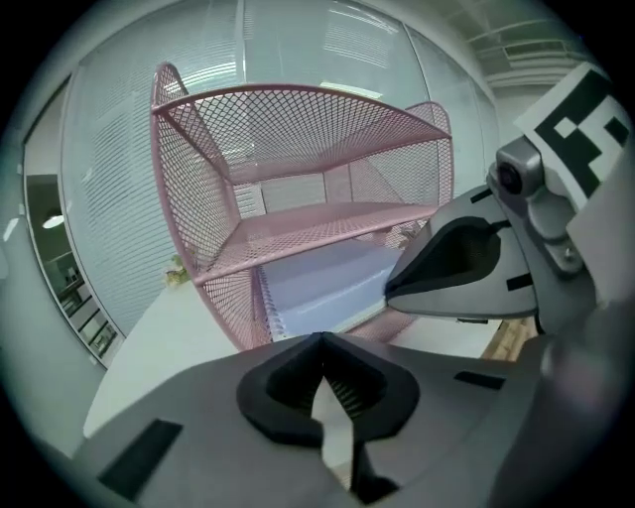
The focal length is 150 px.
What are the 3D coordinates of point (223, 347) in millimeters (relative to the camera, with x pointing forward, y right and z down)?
(200, -159, 153)

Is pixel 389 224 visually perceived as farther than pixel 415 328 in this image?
No

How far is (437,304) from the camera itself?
0.08 m

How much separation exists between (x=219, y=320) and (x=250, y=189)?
54.6 cm

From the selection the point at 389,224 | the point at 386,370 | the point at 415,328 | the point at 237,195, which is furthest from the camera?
the point at 237,195

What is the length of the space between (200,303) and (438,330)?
0.50 meters

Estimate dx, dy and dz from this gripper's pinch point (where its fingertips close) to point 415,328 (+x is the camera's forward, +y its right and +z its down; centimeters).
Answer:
(7.7, 13.3, 5.6)

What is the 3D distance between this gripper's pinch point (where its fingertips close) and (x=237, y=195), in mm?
556

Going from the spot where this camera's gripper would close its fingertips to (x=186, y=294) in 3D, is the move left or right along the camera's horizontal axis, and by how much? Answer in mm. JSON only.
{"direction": "left", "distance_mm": 417}

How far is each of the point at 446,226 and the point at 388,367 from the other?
111 millimetres

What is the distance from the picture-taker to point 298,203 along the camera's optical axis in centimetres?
58.7

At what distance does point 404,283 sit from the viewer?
0.382 ft

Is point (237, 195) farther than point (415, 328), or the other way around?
point (237, 195)

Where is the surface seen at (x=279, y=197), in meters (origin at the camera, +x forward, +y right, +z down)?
(0.553, -0.159, -0.226)

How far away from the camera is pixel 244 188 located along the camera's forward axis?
484 millimetres

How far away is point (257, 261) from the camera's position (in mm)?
76

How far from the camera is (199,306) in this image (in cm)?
30.5

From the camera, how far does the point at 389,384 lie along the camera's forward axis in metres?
0.05

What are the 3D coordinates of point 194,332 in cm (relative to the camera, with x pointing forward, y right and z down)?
(23.0, -25.2, 15.6)

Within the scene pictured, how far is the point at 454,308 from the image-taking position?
0.235 ft

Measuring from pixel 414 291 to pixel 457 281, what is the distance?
0.109ft

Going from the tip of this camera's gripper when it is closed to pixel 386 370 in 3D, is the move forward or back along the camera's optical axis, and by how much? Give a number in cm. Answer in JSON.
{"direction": "back", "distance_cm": 5.7}

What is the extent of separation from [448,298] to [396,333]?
0.14 meters

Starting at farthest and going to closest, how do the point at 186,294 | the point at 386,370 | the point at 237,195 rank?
1. the point at 237,195
2. the point at 186,294
3. the point at 386,370

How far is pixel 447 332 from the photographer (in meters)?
0.16

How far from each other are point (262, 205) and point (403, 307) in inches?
22.17
